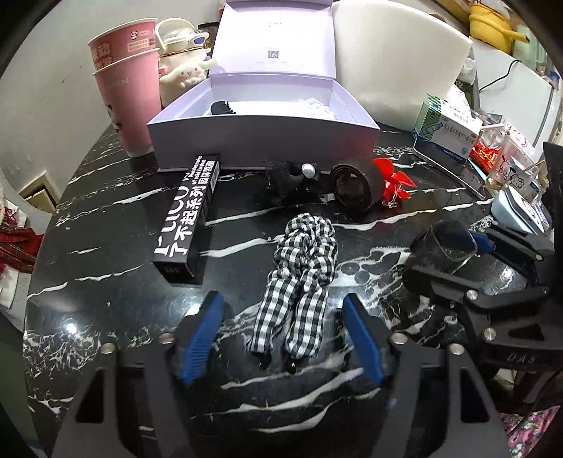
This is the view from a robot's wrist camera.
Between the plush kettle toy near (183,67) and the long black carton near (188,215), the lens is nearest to the long black carton.
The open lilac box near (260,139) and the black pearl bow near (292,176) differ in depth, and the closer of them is the black pearl bow.
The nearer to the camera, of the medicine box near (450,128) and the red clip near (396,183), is the red clip.
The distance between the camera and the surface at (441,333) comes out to 4.4 in.
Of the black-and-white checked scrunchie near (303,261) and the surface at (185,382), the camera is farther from the black-and-white checked scrunchie near (303,261).
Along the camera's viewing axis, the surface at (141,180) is 7.7 in out.
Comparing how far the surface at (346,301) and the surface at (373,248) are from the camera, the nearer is the surface at (346,301).
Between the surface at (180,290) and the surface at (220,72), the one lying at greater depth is the surface at (220,72).
